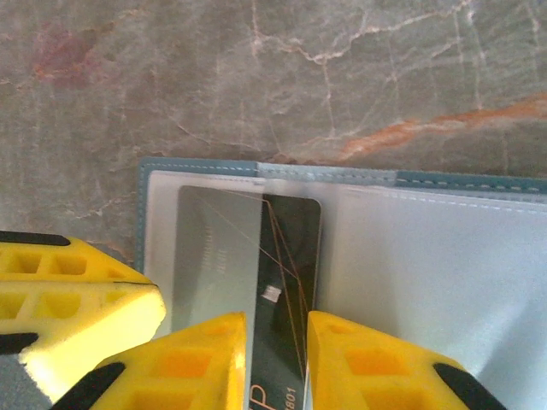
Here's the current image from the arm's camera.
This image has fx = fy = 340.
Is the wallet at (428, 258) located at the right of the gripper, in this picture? yes
